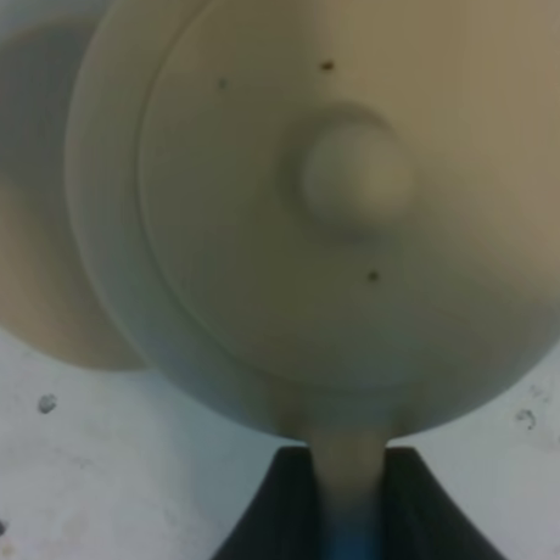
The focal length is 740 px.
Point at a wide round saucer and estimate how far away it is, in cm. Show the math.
Pixel: (10, 235)
Endpoints: (3, 43), (48, 353)
Apparent size = √((48 − 3)² + (353 − 43)²) = 313 px
True size ≈ 10.0 cm
Depth = focal length × true size ÷ apparent size = 740 × 10.0 ÷ 313 = 23.6 cm
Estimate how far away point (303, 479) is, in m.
0.106
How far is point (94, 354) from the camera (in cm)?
24.9
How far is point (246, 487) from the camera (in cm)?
25.7
